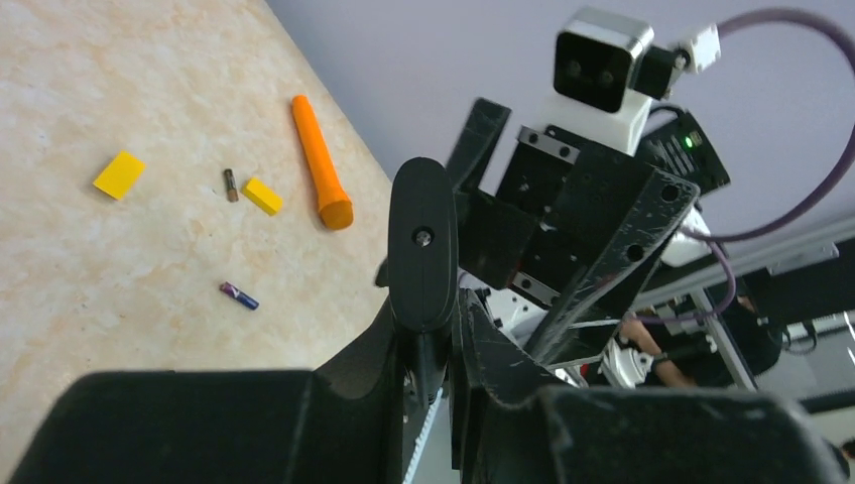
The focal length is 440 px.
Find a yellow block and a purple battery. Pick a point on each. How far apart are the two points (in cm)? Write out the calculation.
Yellow block: pixel (114, 182), depth ≈ 40.5 cm
Purple battery: pixel (227, 287), depth ≈ 46.4 cm
Difference in the image plane ≈ 13.2 cm
Depth difference = 46.4 − 40.5 = 5.9 cm
Distance = √(difference in the image plane² + depth difference²) = √(13.2² + 5.9²) = 14.5 cm
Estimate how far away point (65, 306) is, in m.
0.346
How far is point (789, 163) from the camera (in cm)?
71.6
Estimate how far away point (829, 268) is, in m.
0.823
